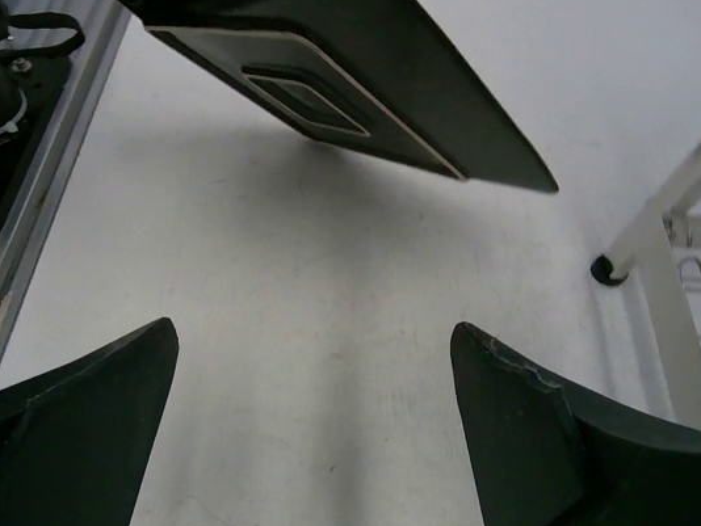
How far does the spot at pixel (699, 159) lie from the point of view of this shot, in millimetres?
270 millimetres

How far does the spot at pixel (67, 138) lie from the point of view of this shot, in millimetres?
407 millimetres

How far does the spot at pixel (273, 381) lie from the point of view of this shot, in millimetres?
304 millimetres

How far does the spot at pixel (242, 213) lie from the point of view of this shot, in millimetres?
373 millimetres

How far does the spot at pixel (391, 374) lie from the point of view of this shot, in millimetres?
311 millimetres

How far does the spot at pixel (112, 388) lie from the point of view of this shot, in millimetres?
106 millimetres

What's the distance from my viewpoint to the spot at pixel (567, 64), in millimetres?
494 millimetres

